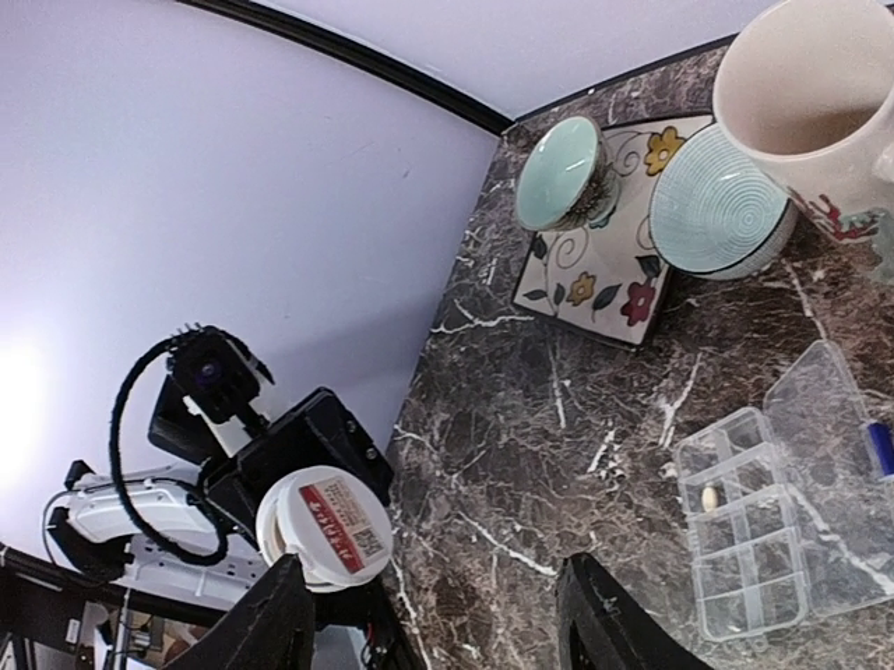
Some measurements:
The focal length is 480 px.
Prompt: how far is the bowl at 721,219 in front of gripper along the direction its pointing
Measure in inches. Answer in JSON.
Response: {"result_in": 9.2}

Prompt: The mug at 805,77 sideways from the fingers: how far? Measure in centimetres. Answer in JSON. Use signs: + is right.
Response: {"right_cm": 17.4}

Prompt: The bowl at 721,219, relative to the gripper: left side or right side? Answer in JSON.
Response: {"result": "right"}

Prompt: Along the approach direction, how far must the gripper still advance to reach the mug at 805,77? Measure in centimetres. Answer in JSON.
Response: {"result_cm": 13.1}

